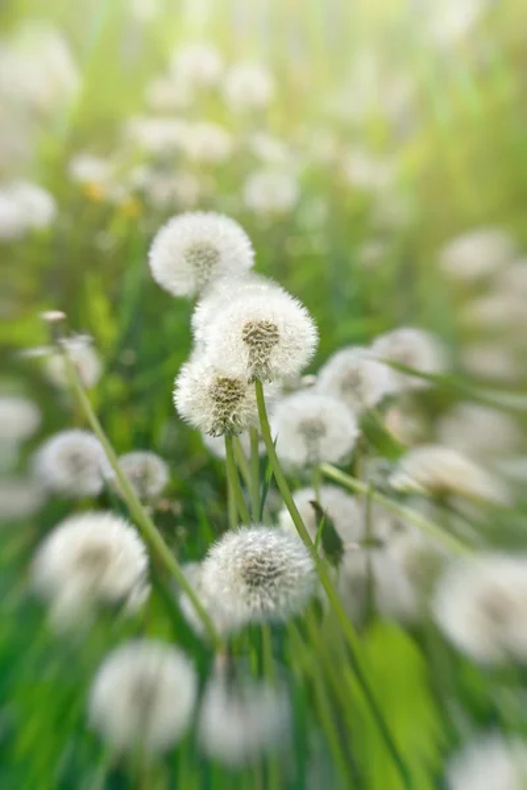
Q1. Give me the depth of the white dandelion puff @ (447, 475). (in millimetres)
A1. 503 mm

Q2. What is the depth value of the green stem @ (330, 589) (millimetres)?
A2. 392 mm

Q3. Guess the length of the white dandelion puff @ (447, 475). (in millimetres)
A3. 45 mm

